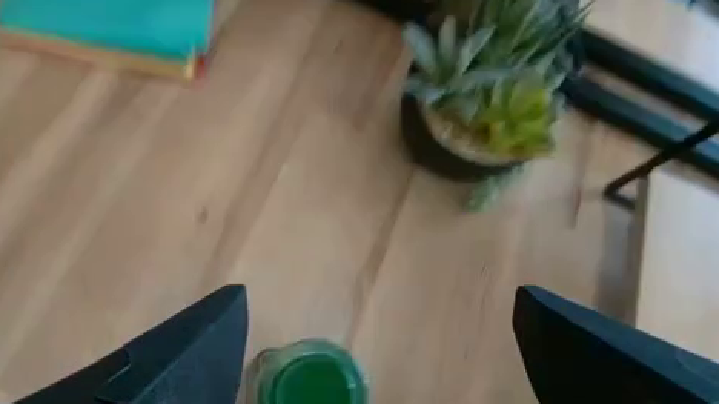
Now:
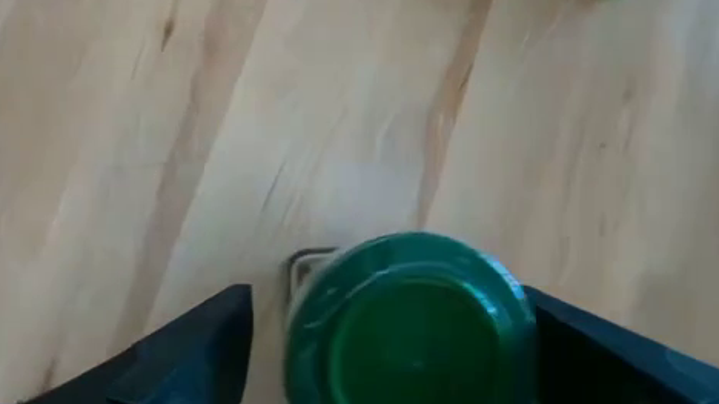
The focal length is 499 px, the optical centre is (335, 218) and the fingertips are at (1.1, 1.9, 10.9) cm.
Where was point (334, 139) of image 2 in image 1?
[297, 289]
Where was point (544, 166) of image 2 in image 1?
[430, 313]
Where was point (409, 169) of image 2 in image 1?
[343, 312]
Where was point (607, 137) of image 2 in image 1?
[470, 297]
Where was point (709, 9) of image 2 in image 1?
[532, 224]
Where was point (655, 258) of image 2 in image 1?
[498, 379]
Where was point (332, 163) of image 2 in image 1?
[295, 303]
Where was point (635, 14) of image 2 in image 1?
[487, 224]
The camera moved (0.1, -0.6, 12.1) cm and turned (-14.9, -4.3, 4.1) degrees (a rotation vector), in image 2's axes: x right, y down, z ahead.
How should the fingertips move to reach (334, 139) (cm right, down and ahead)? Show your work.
In image 1: (297, 289)
Lens distortion: small
Without the rotation = (297, 289) rotated by (14.9, 4.3, -4.1) degrees = (335, 160)
Parallax in y = 160 - 139 = 21 px
Pixels from centre = 160 - 218 = -58 px
Depth = (focal length · move down - pixels from centre · move ahead) / parallax = (499 · (-0.6) - (-58) · 12.1) / 21 = (-299.4 - (-701.8)) / 21 = 402.4 / 21 = 19.2 cm
Right of the camera = (x - centre x) · depth / focal length = (334 - 335) · 19.2 / 499 = 0.0 cm
Down from the camera = (y - centre y) · depth / focal length = (139 - 218) · 19.2 / 499 = -3.0 cm
From the fingertips = (right, down, depth) - fingertips = (0.0, -3.0, 19.2) - (1.1, 1.9, 10.9) = (-1.1, -4.9, 8.3) cm
Between the fingers? no
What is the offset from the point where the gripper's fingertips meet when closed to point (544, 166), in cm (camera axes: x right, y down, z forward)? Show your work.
In image 1: (430, 313)
Lens distortion: small
Without the rotation = (430, 313) rotated by (14.9, 4.3, -4.1) degrees = (470, 174)
Parallax in x = 470 - 544 = -74 px
Pixels from centre = 470 - 335 = 135 px
Depth = (focal length · move right - pixels from centre · move ahead) / parallax = (499 · 0.1 - 135 · 12.1) / (-74) = (49.9 - 1633.5) / (-74) = -1583.6 / (-74) = 21.4 cm
Right of the camera = (x - centre x) · depth / focal length = (544 - 335) · 21.4 / 499 = 9.0 cm
Down from the camera = (y - centre y) · depth / focal length = (166 - 218) · 21.4 / 499 = -2.2 cm
From the fingertips = (right, down, depth) - fingertips = (9.0, -2.2, 21.4) - (1.1, 1.9, 10.9) = (7.9, -4.1, 10.5) cm
Between the fingers? no
